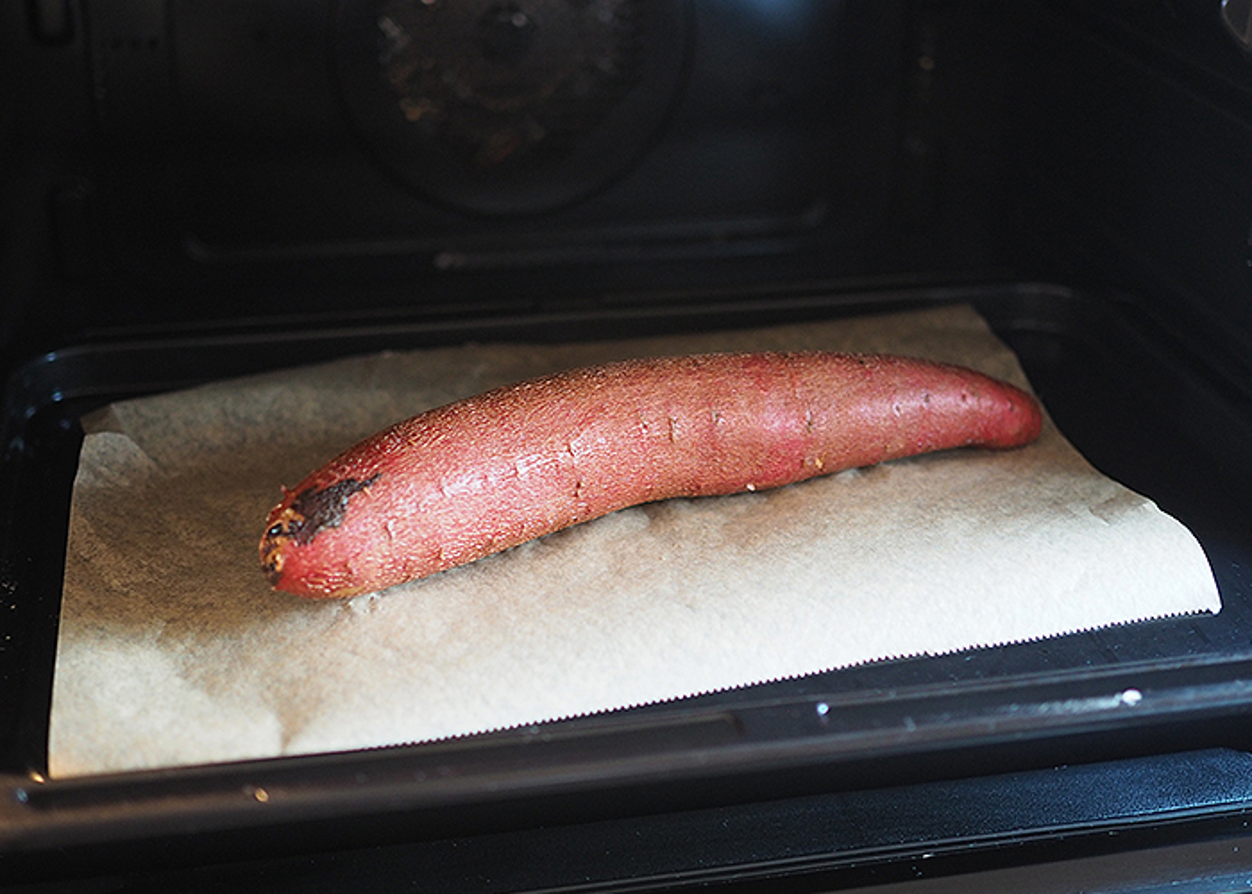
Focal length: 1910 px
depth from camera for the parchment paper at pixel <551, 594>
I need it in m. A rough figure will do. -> Depth: 0.57m.
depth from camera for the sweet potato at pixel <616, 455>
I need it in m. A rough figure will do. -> Depth: 0.59m.
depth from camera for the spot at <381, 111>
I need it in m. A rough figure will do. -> Depth: 0.68m.
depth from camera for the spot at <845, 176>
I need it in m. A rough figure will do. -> Depth: 0.73m.
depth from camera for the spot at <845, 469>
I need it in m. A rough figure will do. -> Depth: 0.63m.
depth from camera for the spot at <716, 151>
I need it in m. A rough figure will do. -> Depth: 0.72m.
